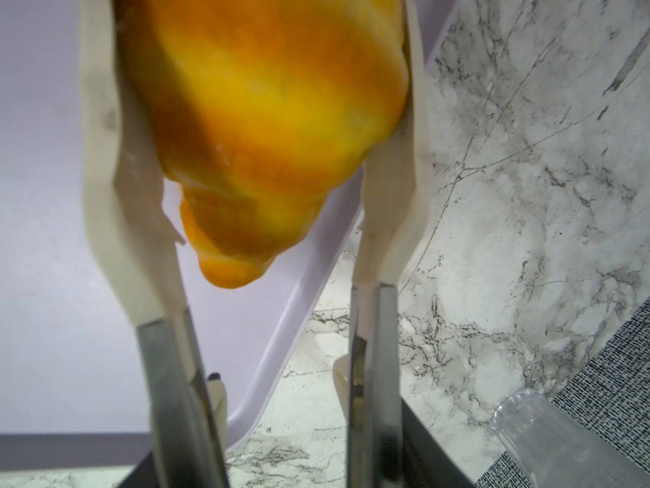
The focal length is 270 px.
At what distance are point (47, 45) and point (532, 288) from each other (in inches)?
12.82

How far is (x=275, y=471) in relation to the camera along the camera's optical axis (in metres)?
0.213

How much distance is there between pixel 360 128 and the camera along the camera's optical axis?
0.214 feet

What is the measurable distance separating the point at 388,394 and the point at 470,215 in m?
0.151

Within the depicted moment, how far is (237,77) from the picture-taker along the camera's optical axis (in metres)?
0.052

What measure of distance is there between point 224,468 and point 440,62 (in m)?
0.169

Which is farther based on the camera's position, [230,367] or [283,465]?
[283,465]

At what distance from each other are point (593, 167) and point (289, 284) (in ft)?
0.766

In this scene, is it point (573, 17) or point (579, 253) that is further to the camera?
point (579, 253)

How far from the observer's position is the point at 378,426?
0.208 ft

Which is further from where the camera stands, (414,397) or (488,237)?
(414,397)

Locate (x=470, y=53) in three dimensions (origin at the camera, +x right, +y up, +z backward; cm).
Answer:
(7.1, 8.8, -14.0)

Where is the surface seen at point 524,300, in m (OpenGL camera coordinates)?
(0.167, -0.044, -0.251)

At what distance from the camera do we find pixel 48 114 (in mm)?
81

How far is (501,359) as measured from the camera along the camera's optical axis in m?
0.278

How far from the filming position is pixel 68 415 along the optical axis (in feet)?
0.412

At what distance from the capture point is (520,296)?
0.809ft

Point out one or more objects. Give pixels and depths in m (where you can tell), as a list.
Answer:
- clear bottle (554, 440)
- striped croissant (267, 106): 0.056 m
